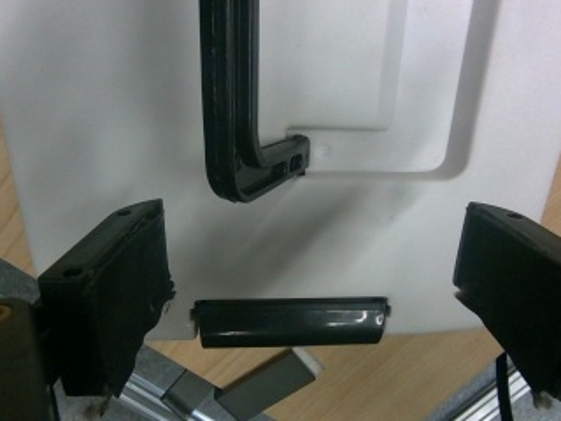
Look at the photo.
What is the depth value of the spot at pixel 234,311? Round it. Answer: 0.13 metres
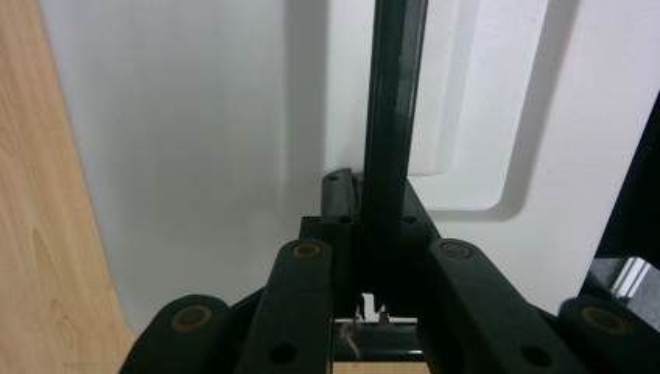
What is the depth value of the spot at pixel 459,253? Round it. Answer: 0.07 metres
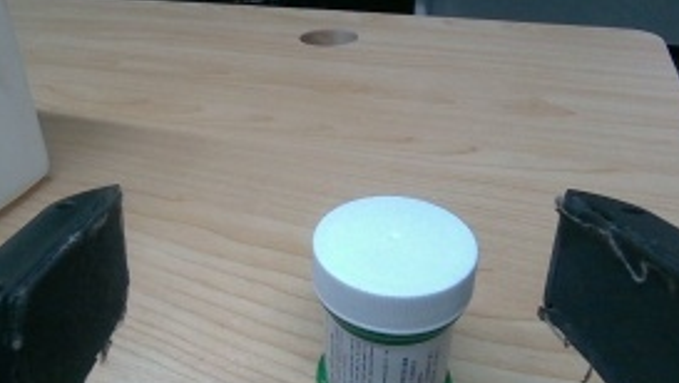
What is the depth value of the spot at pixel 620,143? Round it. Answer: 0.30 metres
